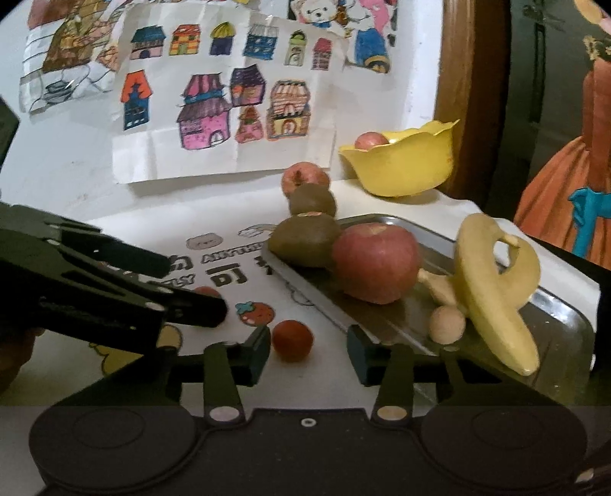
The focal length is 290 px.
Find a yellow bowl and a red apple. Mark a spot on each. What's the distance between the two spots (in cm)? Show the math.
Yellow bowl: at (416, 161), depth ~ 37.2 cm
Red apple: at (300, 173), depth ~ 36.4 cm
Offset across the image ~ 16.9 cm
Depth offset = 37.2 - 36.4 = 0.8 cm
Straight-line distance = sqrt(offset across the image**2 + depth offset**2) = sqrt(16.9**2 + 0.8**2) = 16.9 cm
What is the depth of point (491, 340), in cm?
15.8
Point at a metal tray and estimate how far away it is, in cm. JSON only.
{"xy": [408, 312], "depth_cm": 21.2}
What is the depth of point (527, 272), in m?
0.202
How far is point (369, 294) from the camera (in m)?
0.204
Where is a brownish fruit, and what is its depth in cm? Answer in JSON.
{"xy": [291, 338], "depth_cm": 16.4}
